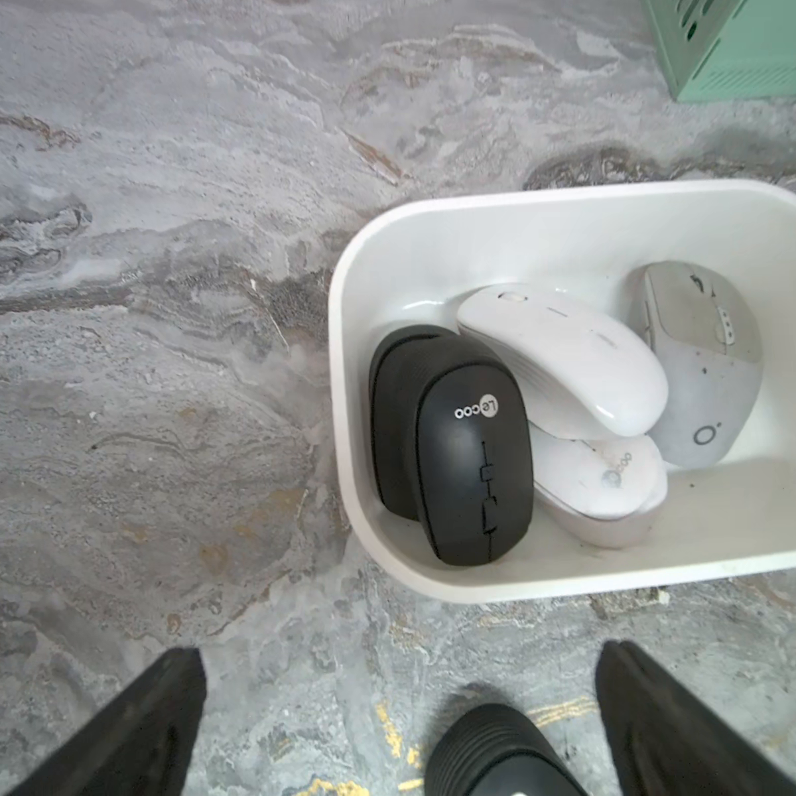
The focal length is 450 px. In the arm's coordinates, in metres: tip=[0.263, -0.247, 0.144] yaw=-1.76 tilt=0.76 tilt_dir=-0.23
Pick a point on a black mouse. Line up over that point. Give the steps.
Black mouse: at (469, 469)
Spot straight below the gripper: (390, 595)
Offset right in the image ~ 0.031 m
Offset up in the image ~ 0.051 m
Image right, in the arm's axes = (cos(yaw), sin(yaw)) = (cos(-1.76), sin(-1.76)) = (-0.188, -0.982)
Image up, in the arm's axes = (-sin(yaw), cos(yaw)) = (0.982, -0.188)
Move = offset right * image right + offset up * image up = 0.031 * (-0.188, -0.982) + 0.051 * (0.982, -0.188) = (0.044, -0.040) m
Target = tip + move = (0.263, -0.247) + (0.044, -0.040) = (0.307, -0.287) m
Length of the move = sqrt(0.044**2 + (-0.040)**2) = 0.059 m
Lined up already (within 0.02 m)? 0.059 >= 0.02, so no
